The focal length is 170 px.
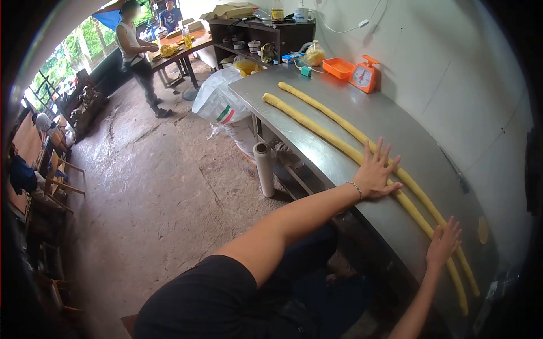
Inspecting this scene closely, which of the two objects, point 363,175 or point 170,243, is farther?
point 170,243

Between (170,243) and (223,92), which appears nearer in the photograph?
(223,92)

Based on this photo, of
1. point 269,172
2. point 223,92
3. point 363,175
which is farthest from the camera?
point 269,172

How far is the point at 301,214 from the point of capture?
1.180 ft

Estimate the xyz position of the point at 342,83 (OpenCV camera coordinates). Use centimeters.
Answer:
(33.9, -41.7, 71.6)

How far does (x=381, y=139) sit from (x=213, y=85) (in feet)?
3.072

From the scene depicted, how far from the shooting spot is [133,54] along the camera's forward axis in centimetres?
105.1

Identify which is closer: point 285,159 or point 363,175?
point 363,175

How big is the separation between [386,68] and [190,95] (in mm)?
2202

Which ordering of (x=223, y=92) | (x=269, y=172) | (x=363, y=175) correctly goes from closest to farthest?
1. (x=363, y=175)
2. (x=223, y=92)
3. (x=269, y=172)

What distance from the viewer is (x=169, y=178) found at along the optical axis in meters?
1.337

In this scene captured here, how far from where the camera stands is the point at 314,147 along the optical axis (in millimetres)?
521

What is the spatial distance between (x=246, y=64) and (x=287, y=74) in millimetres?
738

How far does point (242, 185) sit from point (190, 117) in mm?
1084

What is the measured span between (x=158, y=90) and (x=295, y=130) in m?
2.896

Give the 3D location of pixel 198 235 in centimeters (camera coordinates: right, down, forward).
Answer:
(-51.9, 46.5, 109.6)

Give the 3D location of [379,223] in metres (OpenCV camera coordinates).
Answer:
(0.296, 0.147, 0.398)

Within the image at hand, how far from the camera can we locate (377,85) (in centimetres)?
67.8

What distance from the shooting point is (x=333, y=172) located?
48.0cm

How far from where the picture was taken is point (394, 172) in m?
0.468

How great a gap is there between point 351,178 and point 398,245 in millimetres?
253

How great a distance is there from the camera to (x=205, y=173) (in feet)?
4.490

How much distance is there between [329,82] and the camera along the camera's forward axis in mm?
719
